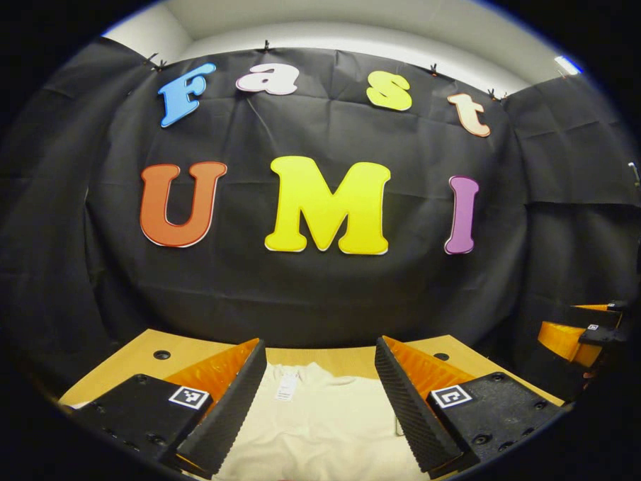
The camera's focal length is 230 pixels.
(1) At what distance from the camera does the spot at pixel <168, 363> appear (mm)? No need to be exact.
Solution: 393 millimeters.
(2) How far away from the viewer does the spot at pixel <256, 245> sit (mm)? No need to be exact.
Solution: 586 millimeters.
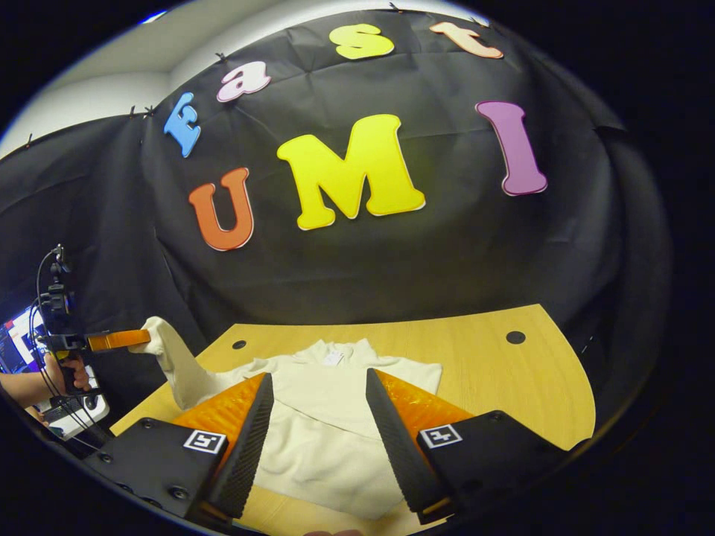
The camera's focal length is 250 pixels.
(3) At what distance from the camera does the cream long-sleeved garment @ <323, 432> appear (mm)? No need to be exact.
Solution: 344 millimeters.
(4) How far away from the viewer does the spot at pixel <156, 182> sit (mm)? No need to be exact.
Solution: 756 millimeters.
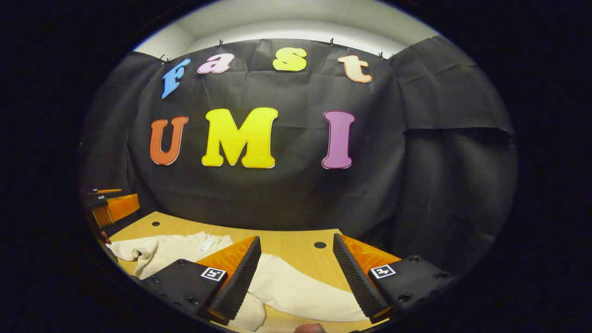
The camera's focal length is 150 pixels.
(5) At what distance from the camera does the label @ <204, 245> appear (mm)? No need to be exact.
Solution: 458 millimeters.
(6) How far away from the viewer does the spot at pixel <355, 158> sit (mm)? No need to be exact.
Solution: 712 millimeters.
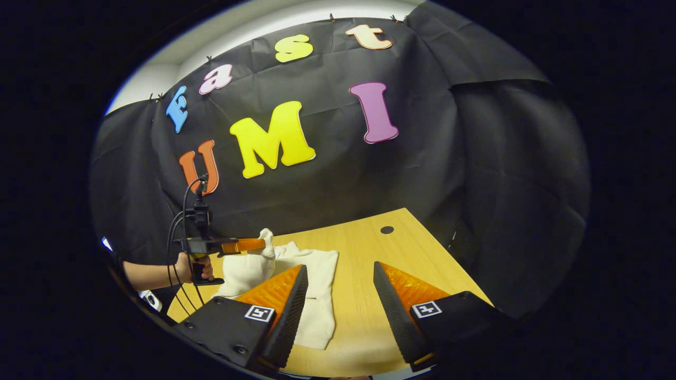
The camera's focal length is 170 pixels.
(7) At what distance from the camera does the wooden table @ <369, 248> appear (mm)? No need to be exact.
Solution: 576 millimeters.
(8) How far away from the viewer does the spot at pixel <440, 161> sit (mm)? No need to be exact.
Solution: 711 millimeters.
